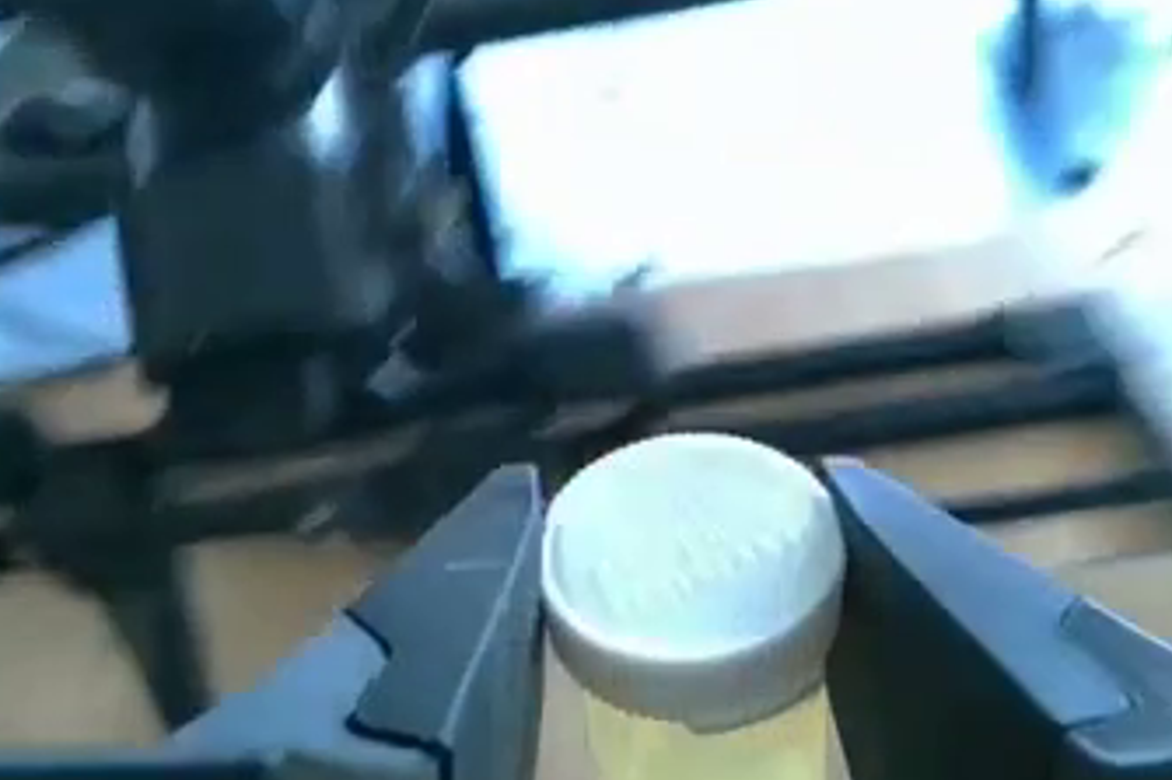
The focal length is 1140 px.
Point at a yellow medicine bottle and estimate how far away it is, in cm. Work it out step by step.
Location: (690, 547)
Endpoints: (582, 689), (820, 689)
Span in the image = 820 - 582 = 238 px
True span ~ 1.9 cm
Distance from the camera = focal length * true span / span in the image = 1140 * 1.9 / 238 = 9.1 cm
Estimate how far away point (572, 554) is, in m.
0.094
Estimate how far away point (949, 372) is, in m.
0.625
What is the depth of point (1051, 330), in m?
0.623
